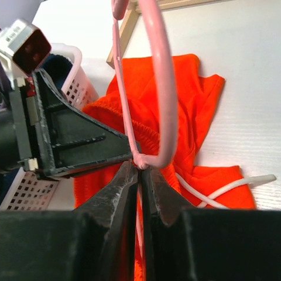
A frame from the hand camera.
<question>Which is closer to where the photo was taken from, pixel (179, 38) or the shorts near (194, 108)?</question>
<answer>The shorts near (194, 108).</answer>
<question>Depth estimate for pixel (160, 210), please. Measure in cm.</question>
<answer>~7.9 cm.</answer>
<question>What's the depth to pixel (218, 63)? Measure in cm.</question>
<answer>~37.8 cm.</answer>
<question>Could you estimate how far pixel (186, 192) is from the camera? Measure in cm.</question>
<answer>~30.4 cm.</answer>
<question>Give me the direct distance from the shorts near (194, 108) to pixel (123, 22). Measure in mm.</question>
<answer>~261 mm.</answer>
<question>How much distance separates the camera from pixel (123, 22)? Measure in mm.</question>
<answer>~500 mm.</answer>
